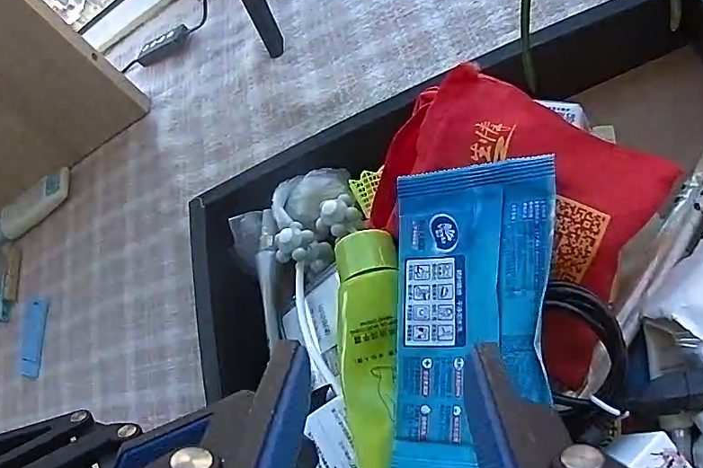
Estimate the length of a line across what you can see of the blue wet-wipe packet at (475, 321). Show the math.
Physical size ≈ 5.1 cm
Opposite edges: (397, 319), (541, 323)
Size in pixels = √((541 - 397)² + (323 - 319)²) = 144 px
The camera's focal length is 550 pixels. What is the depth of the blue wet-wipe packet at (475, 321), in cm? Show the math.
Distance from the camera = focal length × physical size / size in pixels = 550 × 5.1 / 144 = 19.5 cm
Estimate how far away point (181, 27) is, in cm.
44.6
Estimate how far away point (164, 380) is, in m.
0.344
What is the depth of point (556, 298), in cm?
18.5
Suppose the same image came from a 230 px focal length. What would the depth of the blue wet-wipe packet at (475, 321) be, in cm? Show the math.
Distance from the camera = focal length × physical size / size in pixels = 230 × 5.1 / 144 = 8.1 cm
